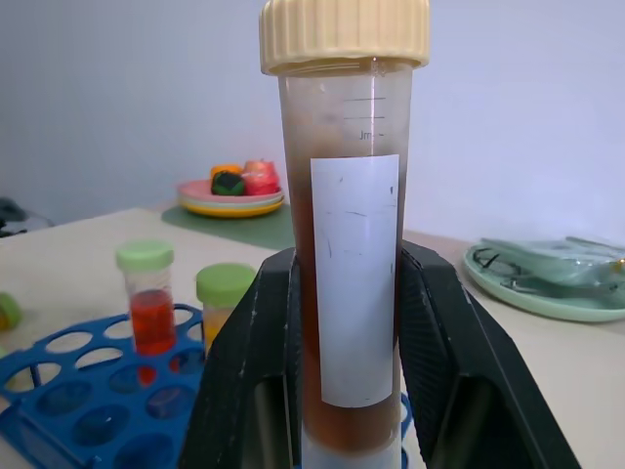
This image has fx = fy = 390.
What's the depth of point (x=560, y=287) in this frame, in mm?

Roughly 423 mm from the viewpoint.

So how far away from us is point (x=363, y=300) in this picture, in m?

I'd say 0.082 m.

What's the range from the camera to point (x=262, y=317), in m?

The depth is 0.066 m.

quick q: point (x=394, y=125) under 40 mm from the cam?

No.

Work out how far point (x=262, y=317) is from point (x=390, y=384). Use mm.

roughly 44 mm

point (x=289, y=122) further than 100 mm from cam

No.

